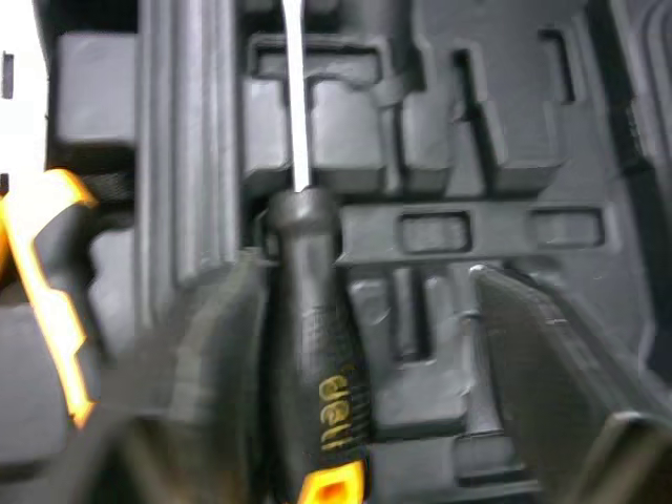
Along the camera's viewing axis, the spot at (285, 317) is 99 mm out.
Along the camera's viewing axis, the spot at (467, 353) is 110 mm out.
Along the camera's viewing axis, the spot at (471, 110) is 127 mm out.
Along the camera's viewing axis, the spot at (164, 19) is 117 mm out.
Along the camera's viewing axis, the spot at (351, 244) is 117 mm out.
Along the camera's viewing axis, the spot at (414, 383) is 107 mm out.
